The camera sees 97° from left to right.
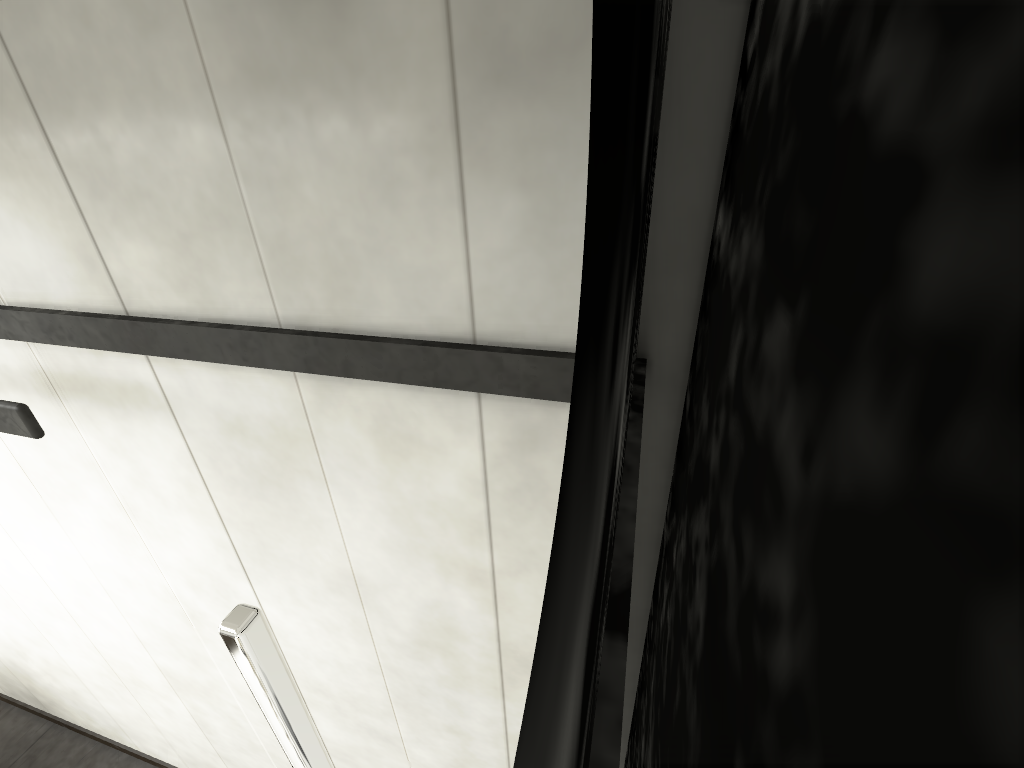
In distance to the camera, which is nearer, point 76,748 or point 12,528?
point 12,528

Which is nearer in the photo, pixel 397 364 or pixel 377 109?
pixel 377 109

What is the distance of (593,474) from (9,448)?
1577 millimetres

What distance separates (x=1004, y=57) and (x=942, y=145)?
0.68 inches

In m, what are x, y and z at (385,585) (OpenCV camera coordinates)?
(-0.249, 0.396, 0.892)

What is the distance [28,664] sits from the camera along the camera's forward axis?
1.921 m

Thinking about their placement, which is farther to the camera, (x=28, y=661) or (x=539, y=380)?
(x=28, y=661)

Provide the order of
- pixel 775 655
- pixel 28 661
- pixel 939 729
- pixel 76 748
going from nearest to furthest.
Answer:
1. pixel 939 729
2. pixel 775 655
3. pixel 28 661
4. pixel 76 748

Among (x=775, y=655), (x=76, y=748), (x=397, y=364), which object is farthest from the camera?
(x=76, y=748)

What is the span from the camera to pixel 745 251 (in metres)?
0.283

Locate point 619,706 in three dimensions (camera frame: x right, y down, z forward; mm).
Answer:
(49, 146, 205)

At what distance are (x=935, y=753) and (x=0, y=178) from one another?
109.3 cm

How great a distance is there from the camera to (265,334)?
2.128ft

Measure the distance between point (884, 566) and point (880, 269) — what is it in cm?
7.3

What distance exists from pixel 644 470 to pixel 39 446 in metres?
1.309

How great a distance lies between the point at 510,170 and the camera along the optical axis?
471 mm

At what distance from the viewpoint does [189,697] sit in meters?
1.536

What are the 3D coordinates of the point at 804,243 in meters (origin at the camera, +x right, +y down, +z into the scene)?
(0.113, -0.055, 0.176)

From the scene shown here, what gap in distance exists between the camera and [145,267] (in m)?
0.678

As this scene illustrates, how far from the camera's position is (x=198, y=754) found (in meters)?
1.832

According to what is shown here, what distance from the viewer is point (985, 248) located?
0.081 metres

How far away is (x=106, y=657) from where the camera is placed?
1586 millimetres
